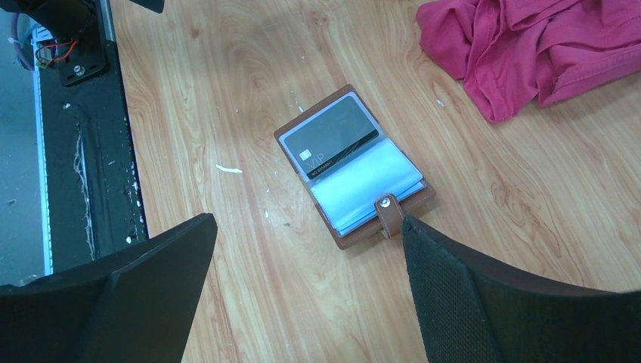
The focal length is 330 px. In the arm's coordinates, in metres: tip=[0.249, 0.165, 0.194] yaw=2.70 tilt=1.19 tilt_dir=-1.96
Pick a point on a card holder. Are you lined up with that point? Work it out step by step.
Card holder: at (385, 222)
Going straight down, the gripper lands at: (338, 257)
Gap right in the image: about 0.045 m
Gap up in the image: about 0.026 m
Image right, in the arm's axes = (cos(yaw), sin(yaw)) = (cos(2.70), sin(2.70)) = (-0.904, 0.427)
Image up, in the arm's axes = (-sin(yaw), cos(yaw)) = (-0.427, -0.904)
Move = gap right * image right + gap up * image up = 0.045 * (-0.904, 0.427) + 0.026 * (-0.427, -0.904) = (-0.052, -0.004) m
Goal = tip + move = (0.249, 0.165) + (-0.052, -0.004) = (0.197, 0.161) m
Length of the move = sqrt((-0.052)^2 + (-0.004)^2) = 0.052 m
Lined up (within 0.02 m)? 0.052 >= 0.02, so no
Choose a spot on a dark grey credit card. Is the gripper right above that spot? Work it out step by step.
Dark grey credit card: at (339, 128)
Going straight down, the gripper lands at: (338, 257)
Gap right in the image: about 0.006 m
Gap up in the image: about 0.128 m
Image right, in the arm's axes = (cos(yaw), sin(yaw)) = (cos(2.70), sin(2.70)) = (-0.904, 0.427)
Image up, in the arm's axes = (-sin(yaw), cos(yaw)) = (-0.427, -0.904)
Move = gap right * image right + gap up * image up = 0.006 * (-0.904, 0.427) + 0.128 * (-0.427, -0.904) = (-0.060, -0.113) m
Goal = tip + move = (0.249, 0.165) + (-0.060, -0.113) = (0.189, 0.052) m
Length of the move = sqrt((-0.060)^2 + (-0.113)^2) = 0.128 m
Lined up (within 0.02 m)? 0.128 >= 0.02, so no
